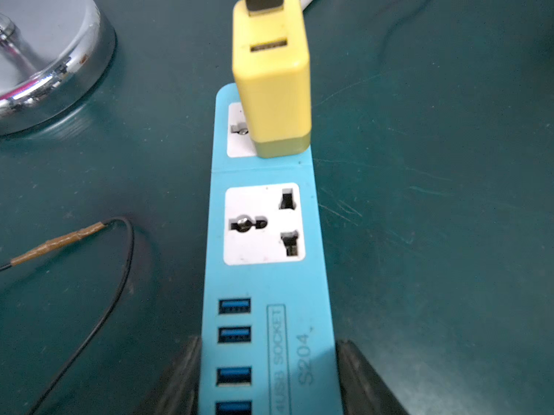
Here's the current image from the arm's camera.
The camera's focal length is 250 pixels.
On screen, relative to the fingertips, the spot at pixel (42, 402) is lower.
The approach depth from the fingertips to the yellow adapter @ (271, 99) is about 1.1in.
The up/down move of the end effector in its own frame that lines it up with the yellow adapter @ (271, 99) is 3.3in up.
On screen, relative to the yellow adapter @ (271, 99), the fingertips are lower.
